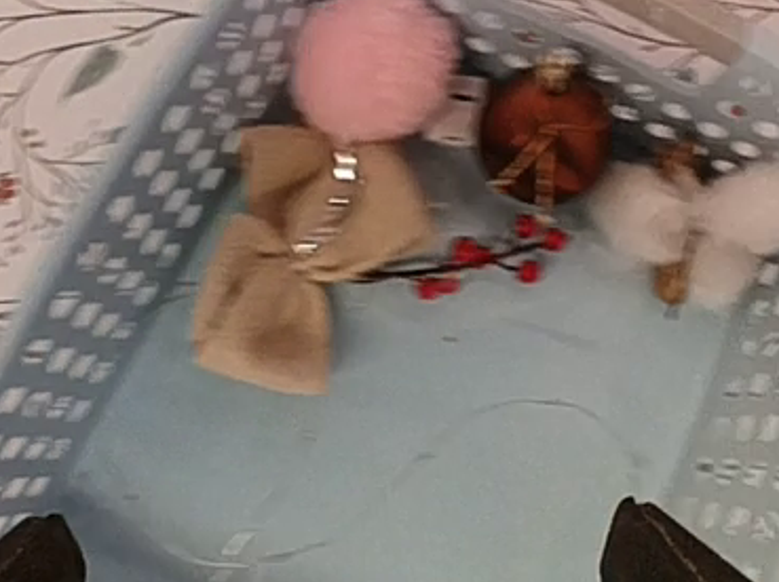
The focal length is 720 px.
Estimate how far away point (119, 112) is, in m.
0.27
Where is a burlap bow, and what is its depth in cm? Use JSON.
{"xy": [305, 247], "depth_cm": 23.4}
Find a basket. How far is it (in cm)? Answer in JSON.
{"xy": [136, 237], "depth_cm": 20.5}
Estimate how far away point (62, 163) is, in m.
0.27
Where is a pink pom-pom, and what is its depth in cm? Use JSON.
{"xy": [372, 62], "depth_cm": 22.7}
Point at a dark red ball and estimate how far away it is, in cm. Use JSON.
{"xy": [545, 121], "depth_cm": 22.7}
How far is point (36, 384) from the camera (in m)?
0.19
